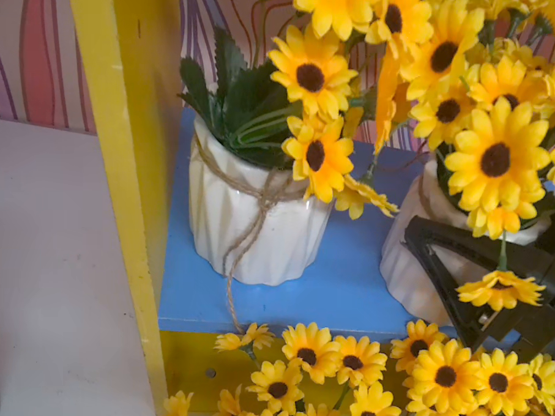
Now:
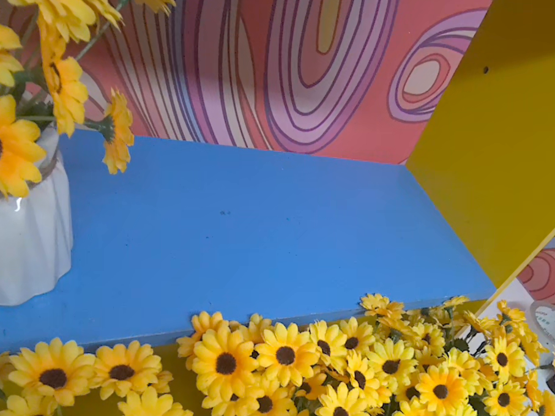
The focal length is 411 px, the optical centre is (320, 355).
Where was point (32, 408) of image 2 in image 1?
[277, 376]
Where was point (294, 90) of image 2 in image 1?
hidden
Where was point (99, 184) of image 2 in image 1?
hidden
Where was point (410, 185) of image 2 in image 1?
out of view
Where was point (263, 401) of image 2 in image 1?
out of view
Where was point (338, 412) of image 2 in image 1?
out of view
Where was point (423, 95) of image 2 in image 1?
out of view
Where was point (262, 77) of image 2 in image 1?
hidden
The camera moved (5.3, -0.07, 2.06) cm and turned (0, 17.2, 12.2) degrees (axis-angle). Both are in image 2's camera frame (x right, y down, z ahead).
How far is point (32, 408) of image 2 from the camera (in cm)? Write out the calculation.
Match in image 1: (277, 376)
Lens distortion: small
Corrected for the turn = (277, 376) rotated by (0, -17.2, -12.2) degrees = (151, 401)
Disparity in x = 151 - 32 = 119 px
Pixels from centre = 151 - 320 = -169 px
Depth = (focal length × move right - pixels from centre × move ahead) / disparity = (411 × 5.3 - (-169) × 2.06) / 119 = (2178.3 - (-348.14)) / 119 = 2526.44 / 119 = 21.2 cm
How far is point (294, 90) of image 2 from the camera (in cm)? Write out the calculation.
Match in image 1: hidden, so can't triangulate
Depth ≈ 58.8 cm
